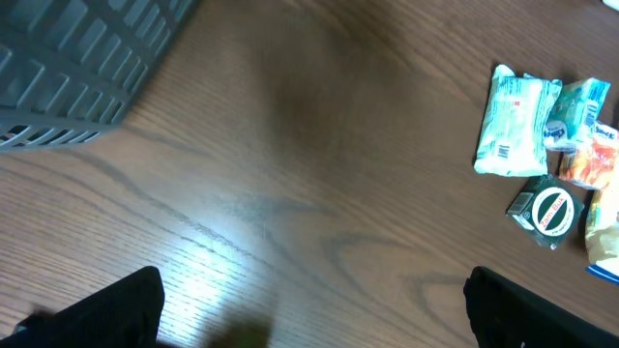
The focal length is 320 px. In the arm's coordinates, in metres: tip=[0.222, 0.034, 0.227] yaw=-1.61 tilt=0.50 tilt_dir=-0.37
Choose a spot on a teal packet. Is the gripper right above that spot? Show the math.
Teal packet: pixel (568, 130)
Spot straight below the gripper: (270, 208)
Error right in the picture ≈ 0.313 m
Error up in the picture ≈ 0.087 m
Picture right, in the arm's axes = (cos(yaw), sin(yaw)) = (cos(-1.61), sin(-1.61)) = (-0.039, -0.999)
Picture up, in the arm's axes = (-sin(yaw), cos(yaw)) = (0.999, -0.039)
Move = error right * picture right + error up * picture up = 0.313 * (-0.039, -0.999) + 0.087 * (0.999, -0.039) = (0.075, -0.316) m
New position = tip + move = (0.222, 0.034) + (0.075, -0.316) = (0.297, -0.282) m
Distance to move = sqrt(0.075^2 + (-0.316)^2) = 0.325 m
Lined up (within 0.02 m)? 0.325 >= 0.02, so no
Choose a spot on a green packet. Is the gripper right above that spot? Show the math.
Green packet: pixel (545, 209)
Spot straight below the gripper: (270, 208)
Error right in the picture ≈ 0.308 m
Error up in the picture ≈ 0.001 m
Picture right, in the arm's axes = (cos(yaw), sin(yaw)) = (cos(-1.61), sin(-1.61)) = (-0.039, -0.999)
Picture up, in the arm's axes = (-sin(yaw), cos(yaw)) = (0.999, -0.039)
Move = error right * picture right + error up * picture up = 0.308 * (-0.039, -0.999) + 0.001 * (0.999, -0.039) = (-0.011, -0.308) m
New position = tip + move = (0.222, 0.034) + (-0.011, -0.308) = (0.211, -0.274) m
Distance to move = sqrt((-0.011)^2 + (-0.308)^2) = 0.308 m
Lined up (within 0.02 m)? 0.308 >= 0.02, so no
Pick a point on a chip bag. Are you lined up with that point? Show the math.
Chip bag: pixel (523, 96)
Spot straight below the gripper: (270, 208)
Error right in the picture ≈ 0.268 m
Error up in the picture ≈ 0.126 m
Picture right, in the arm's axes = (cos(yaw), sin(yaw)) = (cos(-1.61), sin(-1.61)) = (-0.039, -0.999)
Picture up, in the arm's axes = (-sin(yaw), cos(yaw)) = (0.999, -0.039)
Move = error right * picture right + error up * picture up = 0.268 * (-0.039, -0.999) + 0.126 * (0.999, -0.039) = (0.115, -0.273) m
New position = tip + move = (0.222, 0.034) + (0.115, -0.273) = (0.337, -0.239) m
Distance to move = sqrt(0.115^2 + (-0.273)^2) = 0.296 m
Lined up (within 0.02 m)? 0.296 >= 0.02, so no
